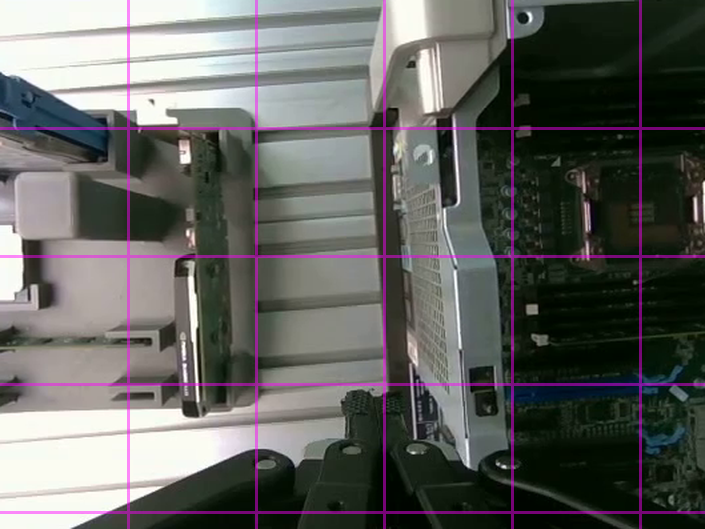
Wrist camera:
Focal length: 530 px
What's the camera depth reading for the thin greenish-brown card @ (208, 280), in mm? Around 301 mm.
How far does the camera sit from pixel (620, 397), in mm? Around 362 mm.
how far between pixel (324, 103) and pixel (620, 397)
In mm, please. About 288 mm.
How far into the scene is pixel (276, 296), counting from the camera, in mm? Roughly 371 mm from the viewpoint.
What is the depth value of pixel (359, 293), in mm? Approximately 371 mm.
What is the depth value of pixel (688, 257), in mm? 357 mm, roughly.
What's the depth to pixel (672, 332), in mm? That's 357 mm.
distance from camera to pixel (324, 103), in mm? Its depth is about 364 mm.
